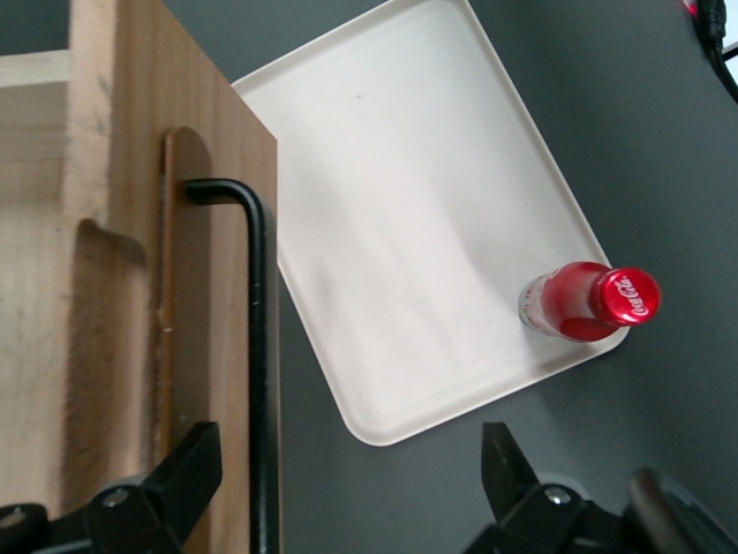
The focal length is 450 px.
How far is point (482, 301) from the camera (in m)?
0.404
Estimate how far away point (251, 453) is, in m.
0.137
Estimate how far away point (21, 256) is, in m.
0.251
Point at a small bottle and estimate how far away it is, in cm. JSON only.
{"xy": [580, 302], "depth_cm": 24.8}
